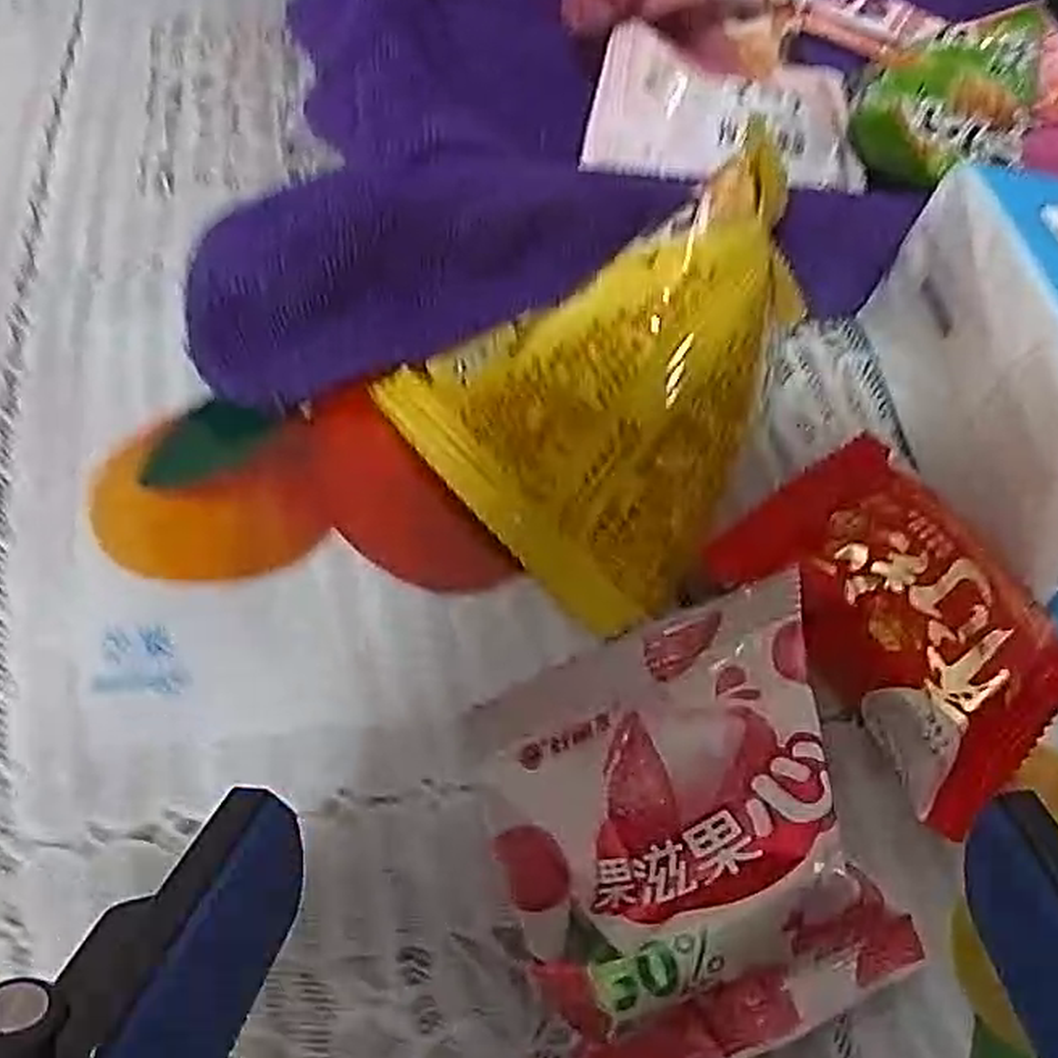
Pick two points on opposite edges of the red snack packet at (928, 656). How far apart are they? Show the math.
Real span ≈ 6.9 cm
Endpoints: (771, 496), (1024, 754)
Apparent span = sqrt((1024 - 771)^2 + (754 - 496)^2) = 361 px
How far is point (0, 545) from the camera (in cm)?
14.7
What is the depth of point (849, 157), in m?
0.23
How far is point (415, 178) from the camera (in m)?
0.17
